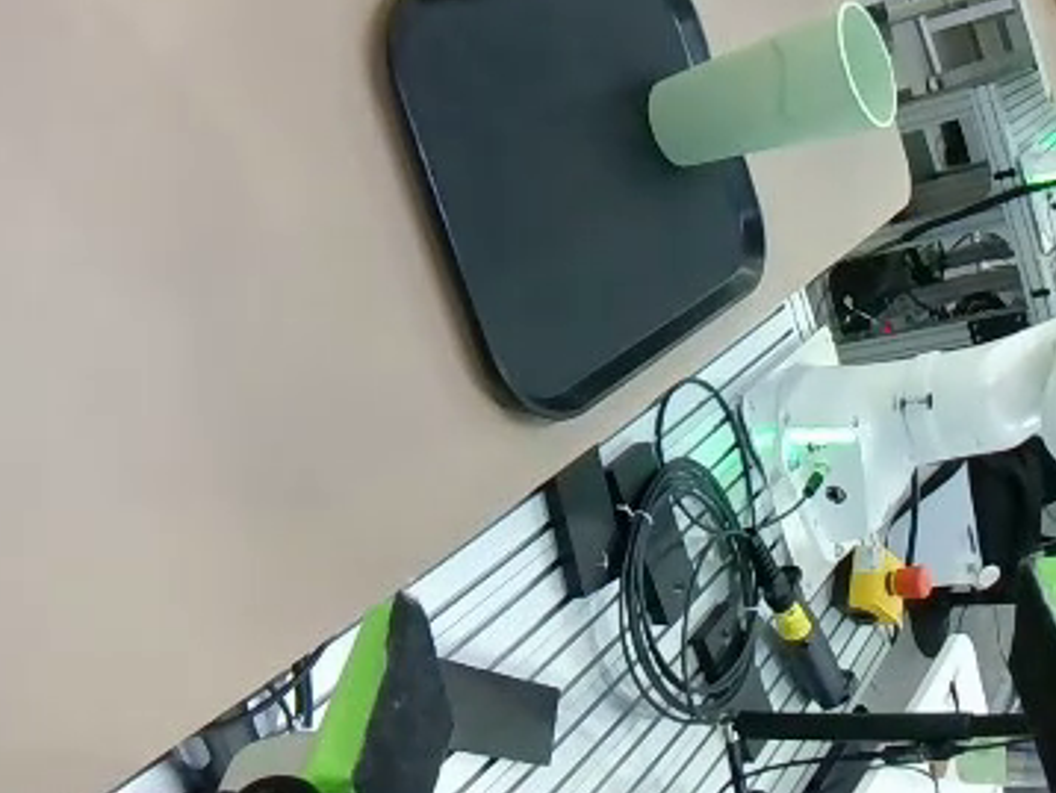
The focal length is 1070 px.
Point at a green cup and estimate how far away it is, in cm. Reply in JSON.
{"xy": [821, 81], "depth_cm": 67.5}
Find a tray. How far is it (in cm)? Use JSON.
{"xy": [597, 252], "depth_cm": 67.0}
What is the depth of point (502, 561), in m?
0.754
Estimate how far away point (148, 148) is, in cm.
42.3
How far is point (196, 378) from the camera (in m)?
0.424
